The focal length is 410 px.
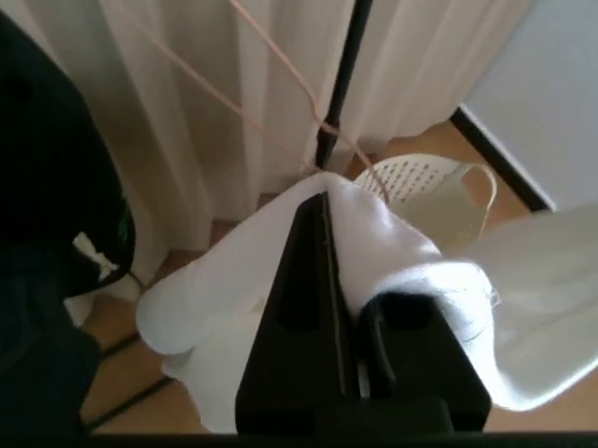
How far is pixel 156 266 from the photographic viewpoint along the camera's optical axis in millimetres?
1270

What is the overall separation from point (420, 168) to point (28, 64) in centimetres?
107.7

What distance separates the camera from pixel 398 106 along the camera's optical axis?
133.8 cm

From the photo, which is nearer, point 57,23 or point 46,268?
point 46,268

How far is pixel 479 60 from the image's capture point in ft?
4.514

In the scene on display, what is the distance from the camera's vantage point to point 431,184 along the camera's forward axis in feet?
4.347

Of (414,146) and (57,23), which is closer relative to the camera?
(57,23)

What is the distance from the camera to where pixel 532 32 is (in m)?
1.261

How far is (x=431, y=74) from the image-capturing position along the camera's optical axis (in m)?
1.275

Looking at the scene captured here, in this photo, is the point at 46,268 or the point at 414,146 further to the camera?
the point at 414,146

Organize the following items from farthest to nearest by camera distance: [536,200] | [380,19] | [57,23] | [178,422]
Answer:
1. [536,200]
2. [178,422]
3. [380,19]
4. [57,23]

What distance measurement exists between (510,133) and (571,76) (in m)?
0.306

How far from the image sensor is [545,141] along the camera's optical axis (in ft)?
4.586

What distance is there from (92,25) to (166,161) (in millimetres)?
329

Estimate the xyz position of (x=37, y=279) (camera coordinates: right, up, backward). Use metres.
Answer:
(-0.245, -0.052, -0.383)

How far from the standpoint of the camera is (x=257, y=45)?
72.6 cm

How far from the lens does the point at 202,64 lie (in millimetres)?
742

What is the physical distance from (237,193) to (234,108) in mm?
364

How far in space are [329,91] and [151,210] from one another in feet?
1.780

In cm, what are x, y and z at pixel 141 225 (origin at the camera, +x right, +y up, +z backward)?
(-40.7, -0.4, -105.6)

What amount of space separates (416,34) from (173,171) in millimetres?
697

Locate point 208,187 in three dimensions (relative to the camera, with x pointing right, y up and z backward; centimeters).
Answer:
(-25.3, 10.4, -114.5)

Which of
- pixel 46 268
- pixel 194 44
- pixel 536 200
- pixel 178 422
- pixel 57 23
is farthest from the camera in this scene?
pixel 536 200
